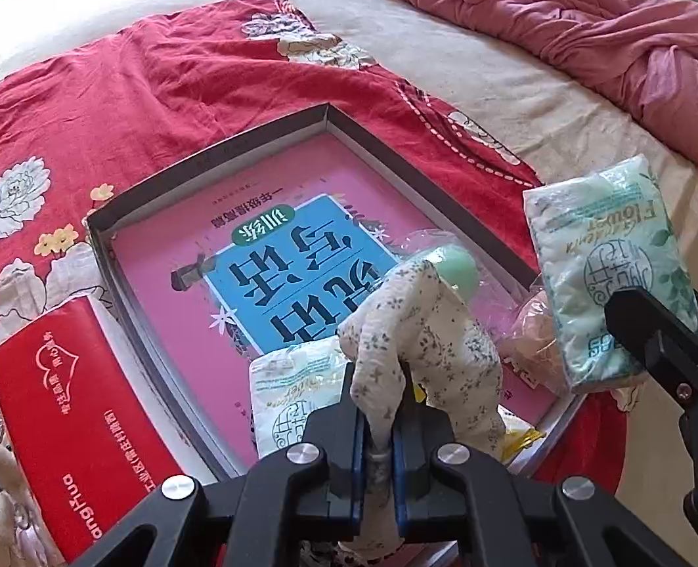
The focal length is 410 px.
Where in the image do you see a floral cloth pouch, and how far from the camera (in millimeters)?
[424,344], 114 millimeters

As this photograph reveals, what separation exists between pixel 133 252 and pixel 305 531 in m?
0.247

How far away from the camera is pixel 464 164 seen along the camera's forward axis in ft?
1.113

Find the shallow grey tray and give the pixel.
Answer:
(227, 153)

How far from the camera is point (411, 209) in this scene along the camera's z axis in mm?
308

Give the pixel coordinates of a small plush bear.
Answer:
[13, 508]

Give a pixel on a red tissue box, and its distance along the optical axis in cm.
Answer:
[69, 416], 12.8 cm

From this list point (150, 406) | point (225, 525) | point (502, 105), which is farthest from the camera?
point (502, 105)

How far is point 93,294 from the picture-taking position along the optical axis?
0.244 metres

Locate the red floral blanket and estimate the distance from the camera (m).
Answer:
[56, 107], 0.353 m

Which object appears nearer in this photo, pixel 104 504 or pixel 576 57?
pixel 104 504

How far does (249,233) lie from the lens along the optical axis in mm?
280

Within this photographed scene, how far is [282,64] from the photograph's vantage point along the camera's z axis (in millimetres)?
371

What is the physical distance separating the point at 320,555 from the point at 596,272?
0.168 metres

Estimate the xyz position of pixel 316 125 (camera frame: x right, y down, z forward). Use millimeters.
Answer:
(-30, -138, 334)

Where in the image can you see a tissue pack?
[293,396]

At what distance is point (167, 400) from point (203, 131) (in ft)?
0.813

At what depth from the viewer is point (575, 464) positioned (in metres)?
0.212

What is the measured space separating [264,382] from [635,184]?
17.2cm

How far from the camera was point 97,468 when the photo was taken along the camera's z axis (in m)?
0.120

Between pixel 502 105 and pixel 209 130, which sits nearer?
pixel 209 130

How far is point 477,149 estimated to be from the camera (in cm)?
33.8

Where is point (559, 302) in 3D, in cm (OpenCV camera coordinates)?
(7.1, 0.7, 12.3)
